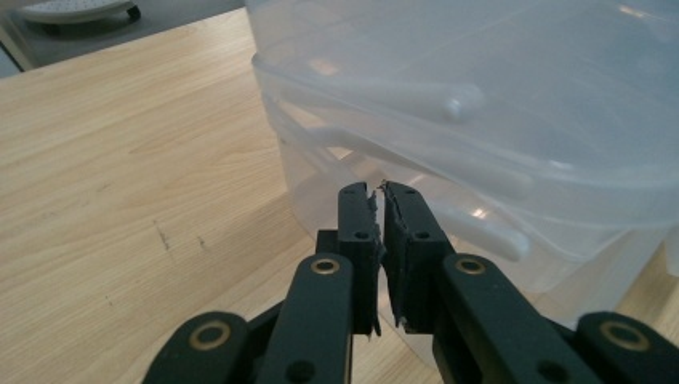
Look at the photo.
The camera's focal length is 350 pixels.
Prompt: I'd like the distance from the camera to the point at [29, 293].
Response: The camera is separated from the point at [29, 293] by 21.7cm.

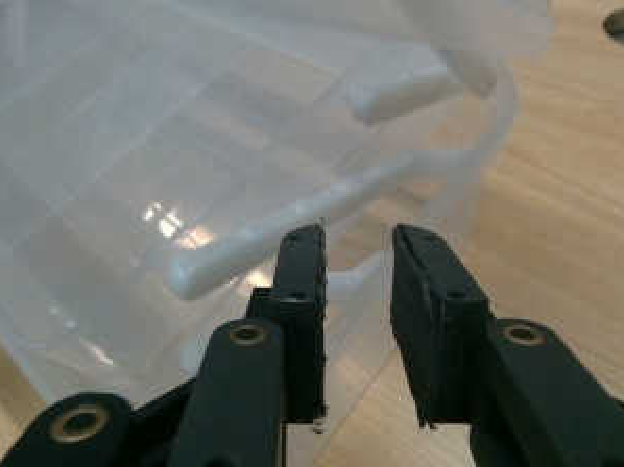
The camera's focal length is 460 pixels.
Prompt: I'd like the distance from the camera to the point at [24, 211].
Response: The camera is separated from the point at [24, 211] by 28.6cm.

